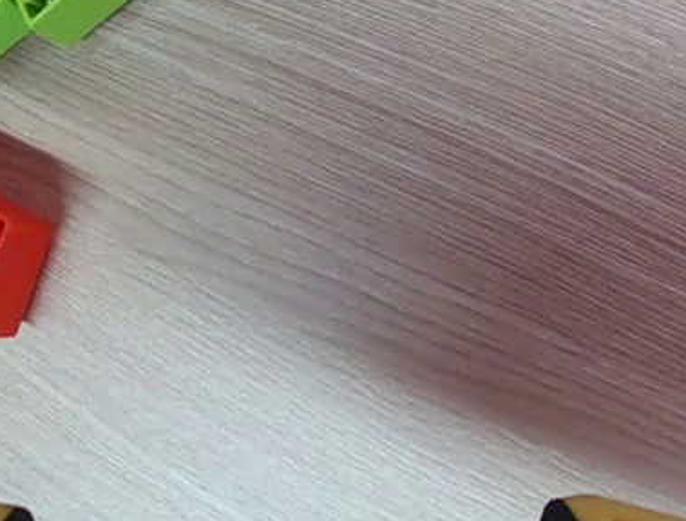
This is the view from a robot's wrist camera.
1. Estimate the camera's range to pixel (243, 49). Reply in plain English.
Pixel (243, 49) is at a depth of 17.6 centimeters.
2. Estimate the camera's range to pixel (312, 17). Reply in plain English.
Pixel (312, 17) is at a depth of 17.3 centimeters.
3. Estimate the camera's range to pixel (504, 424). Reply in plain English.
Pixel (504, 424) is at a depth of 16.0 centimeters.
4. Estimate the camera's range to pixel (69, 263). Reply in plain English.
Pixel (69, 263) is at a depth of 18.4 centimeters.
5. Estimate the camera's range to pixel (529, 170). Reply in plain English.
Pixel (529, 170) is at a depth of 16.1 centimeters.
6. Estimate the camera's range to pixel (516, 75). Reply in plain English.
Pixel (516, 75) is at a depth of 16.2 centimeters.
